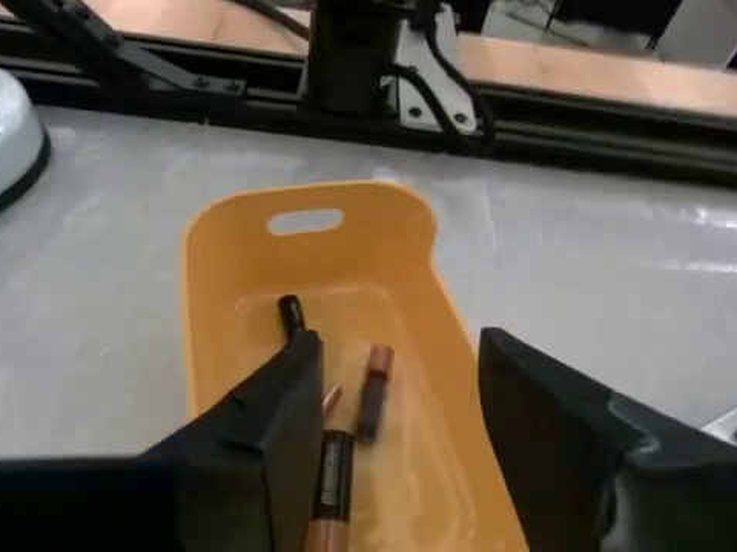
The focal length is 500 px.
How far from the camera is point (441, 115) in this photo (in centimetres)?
32.0

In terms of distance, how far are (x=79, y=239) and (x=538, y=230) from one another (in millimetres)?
258

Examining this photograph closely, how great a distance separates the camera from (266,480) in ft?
0.20

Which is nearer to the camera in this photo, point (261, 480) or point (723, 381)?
point (261, 480)

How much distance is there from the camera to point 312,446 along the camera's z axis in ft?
0.31

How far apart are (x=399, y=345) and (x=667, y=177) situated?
0.844 ft

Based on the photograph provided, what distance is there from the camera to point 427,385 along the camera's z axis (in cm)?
22.3

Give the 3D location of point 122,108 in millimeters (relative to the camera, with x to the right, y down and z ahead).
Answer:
(-159, -108, 319)

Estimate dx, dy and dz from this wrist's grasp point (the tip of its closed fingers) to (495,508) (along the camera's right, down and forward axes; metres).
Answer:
(0.038, 0.067, 0.077)

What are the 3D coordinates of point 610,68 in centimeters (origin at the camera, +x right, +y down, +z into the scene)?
(22.0, -18.9, 45.9)

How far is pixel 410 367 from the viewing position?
22.9cm

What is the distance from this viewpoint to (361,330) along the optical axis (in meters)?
0.24

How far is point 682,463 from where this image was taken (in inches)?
2.31

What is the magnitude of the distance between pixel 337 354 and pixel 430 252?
63 millimetres

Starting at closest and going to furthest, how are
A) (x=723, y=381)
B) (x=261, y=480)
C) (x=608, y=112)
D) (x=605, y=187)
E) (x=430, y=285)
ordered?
1. (x=261, y=480)
2. (x=430, y=285)
3. (x=723, y=381)
4. (x=605, y=187)
5. (x=608, y=112)

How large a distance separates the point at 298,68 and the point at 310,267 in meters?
0.18

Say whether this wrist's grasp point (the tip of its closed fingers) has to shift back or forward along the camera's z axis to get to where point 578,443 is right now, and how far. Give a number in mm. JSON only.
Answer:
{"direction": "back", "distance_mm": 39}

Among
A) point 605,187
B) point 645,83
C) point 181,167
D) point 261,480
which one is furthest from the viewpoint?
point 645,83

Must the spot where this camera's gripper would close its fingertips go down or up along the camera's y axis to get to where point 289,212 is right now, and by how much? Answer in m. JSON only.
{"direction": "up", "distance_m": 0.046}

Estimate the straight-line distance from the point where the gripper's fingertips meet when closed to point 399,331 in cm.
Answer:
13.0

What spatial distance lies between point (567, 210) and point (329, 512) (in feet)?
0.79

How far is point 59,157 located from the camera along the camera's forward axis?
0.29 meters

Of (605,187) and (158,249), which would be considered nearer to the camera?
(158,249)

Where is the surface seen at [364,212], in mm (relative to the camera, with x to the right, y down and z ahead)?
(-2, -29, 231)

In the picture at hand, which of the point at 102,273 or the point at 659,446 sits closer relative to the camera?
the point at 659,446

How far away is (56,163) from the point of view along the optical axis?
285mm

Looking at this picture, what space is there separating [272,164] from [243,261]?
108mm
